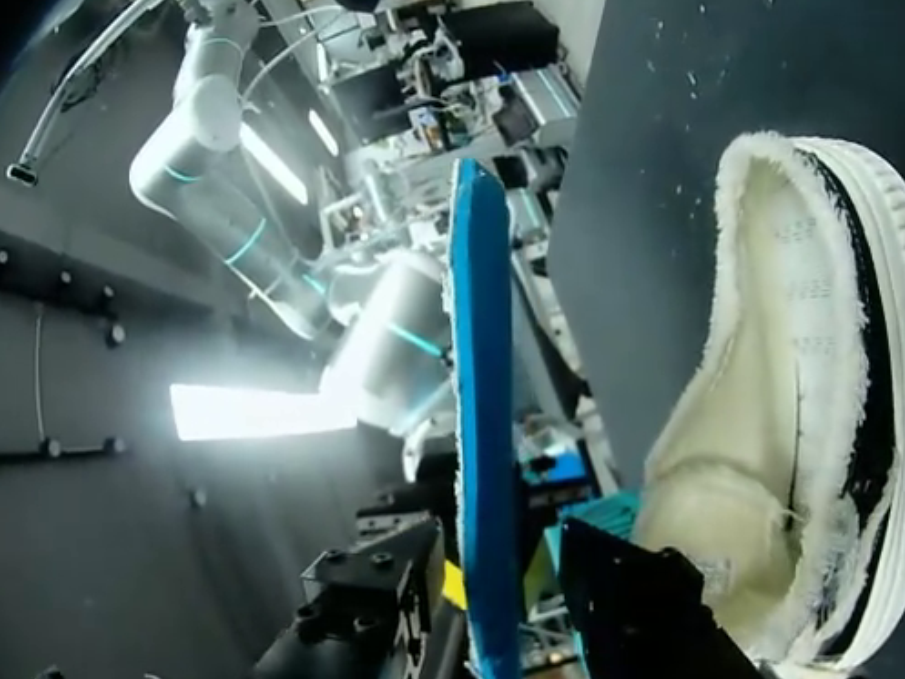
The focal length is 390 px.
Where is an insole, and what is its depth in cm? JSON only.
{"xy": [481, 397], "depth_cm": 7.2}
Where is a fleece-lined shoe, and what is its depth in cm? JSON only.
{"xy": [800, 414], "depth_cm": 14.4}
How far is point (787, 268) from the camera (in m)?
0.123
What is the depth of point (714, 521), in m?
0.129
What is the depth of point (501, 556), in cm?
7.7
